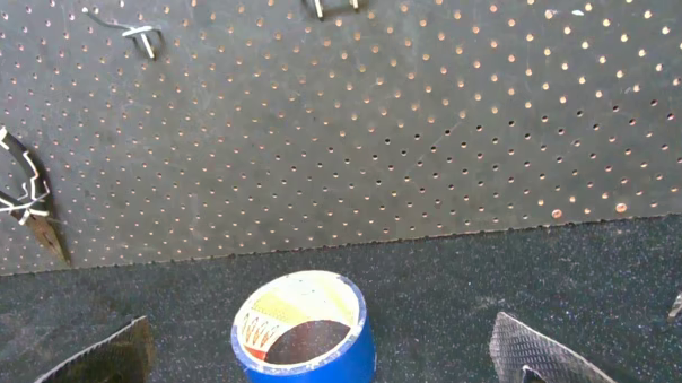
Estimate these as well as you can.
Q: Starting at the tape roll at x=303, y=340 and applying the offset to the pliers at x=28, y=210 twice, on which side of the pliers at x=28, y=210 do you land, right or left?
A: left
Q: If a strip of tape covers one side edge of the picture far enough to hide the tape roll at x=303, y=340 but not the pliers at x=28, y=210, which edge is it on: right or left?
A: right
